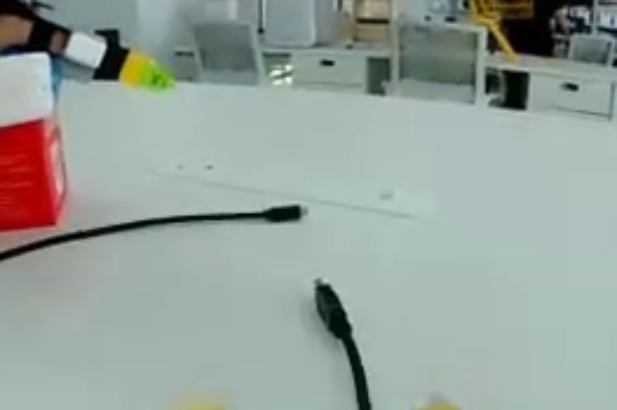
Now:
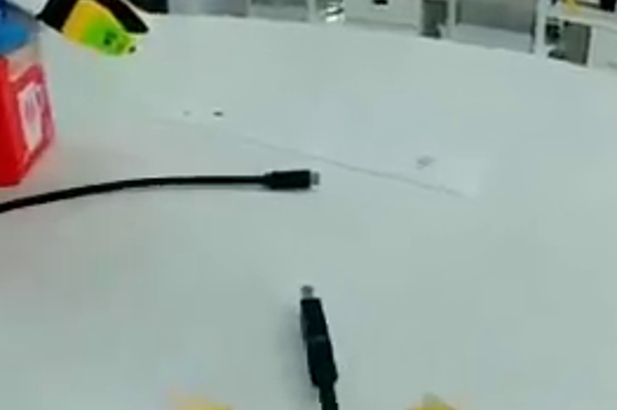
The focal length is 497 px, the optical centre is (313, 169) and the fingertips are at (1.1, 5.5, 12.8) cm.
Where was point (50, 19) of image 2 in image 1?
[105, 73]
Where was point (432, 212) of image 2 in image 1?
[404, 239]
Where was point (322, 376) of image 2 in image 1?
[352, 351]
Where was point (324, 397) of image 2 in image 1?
[356, 371]
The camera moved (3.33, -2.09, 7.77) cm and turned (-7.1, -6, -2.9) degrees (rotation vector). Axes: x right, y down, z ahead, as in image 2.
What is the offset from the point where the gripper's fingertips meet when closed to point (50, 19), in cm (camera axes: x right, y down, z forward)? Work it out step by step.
In image 1: (105, 73)
Lens distortion: too large to triangulate
Depth ≈ 26.7 cm
Right of the camera ≈ -16.3 cm
Down from the camera ≈ -9.3 cm
From the fingertips = (right, down, depth) - fingertips = (-16.3, -9.3, 26.7) - (1.1, 5.5, 12.8) = (-17.4, -14.8, 13.9) cm
Between the fingers? no
